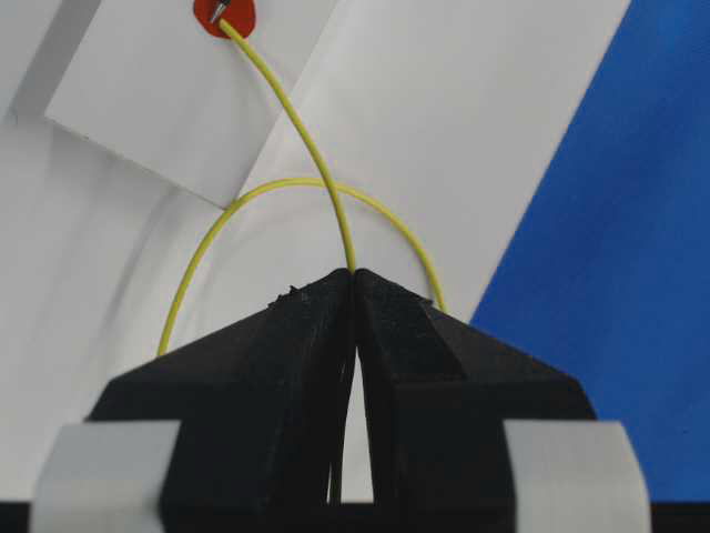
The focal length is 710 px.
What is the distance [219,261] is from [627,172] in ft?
0.473

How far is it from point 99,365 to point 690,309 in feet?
0.677

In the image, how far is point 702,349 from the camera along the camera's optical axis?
0.261 meters

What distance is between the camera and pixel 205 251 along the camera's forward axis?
0.214 metres

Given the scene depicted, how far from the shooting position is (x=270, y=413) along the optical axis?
7.0 centimetres

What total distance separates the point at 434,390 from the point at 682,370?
0.221 metres

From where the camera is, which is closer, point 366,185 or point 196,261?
point 196,261

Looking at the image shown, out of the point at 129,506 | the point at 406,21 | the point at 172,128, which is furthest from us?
the point at 406,21

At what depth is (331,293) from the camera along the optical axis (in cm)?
13.3

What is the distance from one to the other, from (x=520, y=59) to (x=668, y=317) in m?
0.110

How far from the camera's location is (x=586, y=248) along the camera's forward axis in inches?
9.74

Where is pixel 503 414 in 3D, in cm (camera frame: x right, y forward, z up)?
(1.6, 7.1, -1.5)

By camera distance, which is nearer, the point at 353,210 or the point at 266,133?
the point at 266,133

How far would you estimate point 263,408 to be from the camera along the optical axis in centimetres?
7.1

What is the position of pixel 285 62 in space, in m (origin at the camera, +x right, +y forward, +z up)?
(-0.015, 0.192, 0.054)

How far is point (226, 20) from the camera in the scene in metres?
0.187

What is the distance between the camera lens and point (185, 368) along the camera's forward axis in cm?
8.4

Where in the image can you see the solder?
[308,138]
